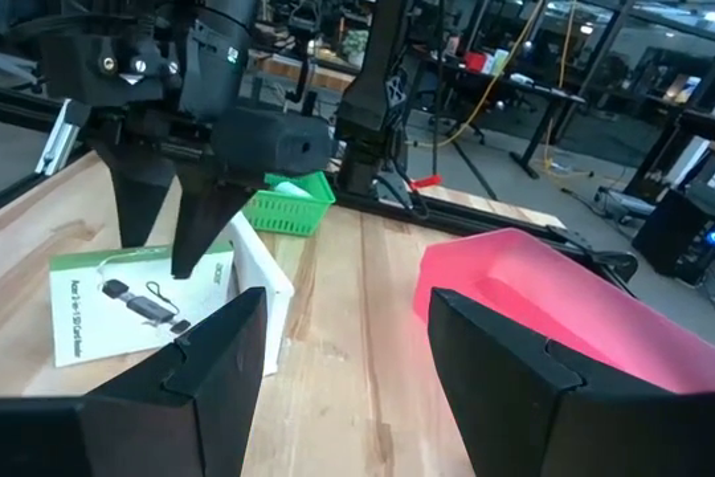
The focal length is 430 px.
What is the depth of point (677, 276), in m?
2.809
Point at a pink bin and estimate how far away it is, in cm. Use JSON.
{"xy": [498, 265], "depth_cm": 52.9}
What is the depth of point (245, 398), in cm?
8.4
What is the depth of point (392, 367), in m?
0.367
